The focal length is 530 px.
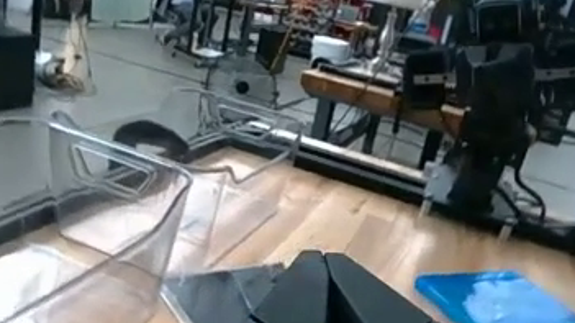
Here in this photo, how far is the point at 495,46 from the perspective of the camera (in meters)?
0.56

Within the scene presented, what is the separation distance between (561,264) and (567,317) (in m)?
0.18

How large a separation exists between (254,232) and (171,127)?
0.23 metres

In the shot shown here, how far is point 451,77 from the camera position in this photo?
59.8cm

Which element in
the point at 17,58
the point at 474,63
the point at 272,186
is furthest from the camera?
the point at 17,58

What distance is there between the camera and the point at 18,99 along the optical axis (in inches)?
145.74

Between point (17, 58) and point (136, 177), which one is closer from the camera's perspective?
point (136, 177)

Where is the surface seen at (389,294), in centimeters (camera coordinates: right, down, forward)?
(1.6, 2.1, 8.5)

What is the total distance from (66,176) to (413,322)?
0.44m

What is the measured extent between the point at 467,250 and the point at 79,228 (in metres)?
0.45

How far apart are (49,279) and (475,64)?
445mm

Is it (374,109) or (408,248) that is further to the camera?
(374,109)

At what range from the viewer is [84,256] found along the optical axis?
0.45 meters

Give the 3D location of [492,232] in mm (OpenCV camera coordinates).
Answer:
(282, 98, 729)

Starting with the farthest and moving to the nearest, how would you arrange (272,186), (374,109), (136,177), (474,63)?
(374,109) → (272,186) → (474,63) → (136,177)

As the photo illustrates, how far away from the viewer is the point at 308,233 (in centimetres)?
59.8

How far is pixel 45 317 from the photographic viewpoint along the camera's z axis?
1.191 ft

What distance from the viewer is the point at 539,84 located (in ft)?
1.80

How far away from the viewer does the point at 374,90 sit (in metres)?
1.86

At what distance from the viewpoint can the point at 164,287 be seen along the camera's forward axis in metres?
0.43

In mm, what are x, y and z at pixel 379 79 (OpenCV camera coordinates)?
(350, -311, 2053)

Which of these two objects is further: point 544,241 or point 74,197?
point 544,241

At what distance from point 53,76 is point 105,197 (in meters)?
4.32
